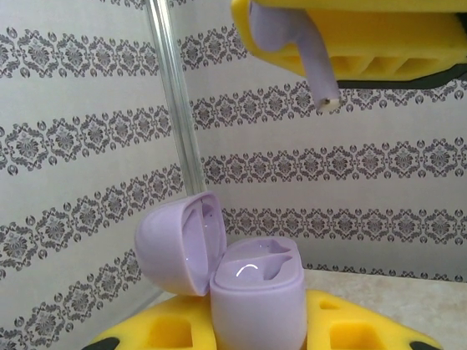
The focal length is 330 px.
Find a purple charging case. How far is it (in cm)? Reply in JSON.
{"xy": [255, 303], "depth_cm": 6.1}
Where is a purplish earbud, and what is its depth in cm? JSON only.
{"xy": [288, 37], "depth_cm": 7.4}
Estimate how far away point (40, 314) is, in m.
0.495
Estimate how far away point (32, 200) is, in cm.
49.1
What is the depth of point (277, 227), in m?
0.765
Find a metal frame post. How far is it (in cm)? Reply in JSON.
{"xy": [171, 99], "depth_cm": 75.3}
